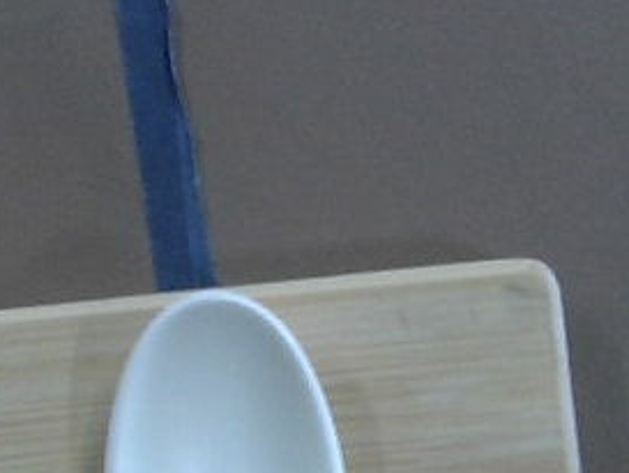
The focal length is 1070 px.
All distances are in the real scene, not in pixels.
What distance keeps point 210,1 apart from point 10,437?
0.250 feet

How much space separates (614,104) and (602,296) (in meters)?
0.03

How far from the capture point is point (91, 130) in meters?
0.17

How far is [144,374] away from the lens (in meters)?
0.14

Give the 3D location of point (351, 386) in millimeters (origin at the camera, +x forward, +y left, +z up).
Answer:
(156, -5, -22)

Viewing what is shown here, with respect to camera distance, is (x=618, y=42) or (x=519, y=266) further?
(x=618, y=42)

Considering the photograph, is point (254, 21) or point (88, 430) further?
point (254, 21)

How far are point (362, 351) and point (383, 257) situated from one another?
22mm

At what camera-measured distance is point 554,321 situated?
0.16 m

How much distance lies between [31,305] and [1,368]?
0.02 metres

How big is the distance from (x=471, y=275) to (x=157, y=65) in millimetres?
60

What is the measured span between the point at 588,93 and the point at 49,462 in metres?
0.10

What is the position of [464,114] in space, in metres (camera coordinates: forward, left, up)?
(0.178, -0.024, 0.019)

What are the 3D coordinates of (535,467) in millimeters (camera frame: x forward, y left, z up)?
(158, -32, -33)

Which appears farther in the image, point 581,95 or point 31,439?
point 581,95

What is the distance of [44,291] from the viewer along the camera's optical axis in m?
0.17

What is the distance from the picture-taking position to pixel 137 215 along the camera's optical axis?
0.17m

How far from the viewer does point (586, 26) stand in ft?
0.60

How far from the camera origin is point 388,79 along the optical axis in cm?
17.7

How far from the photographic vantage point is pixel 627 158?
180mm

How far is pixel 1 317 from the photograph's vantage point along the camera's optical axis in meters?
0.15
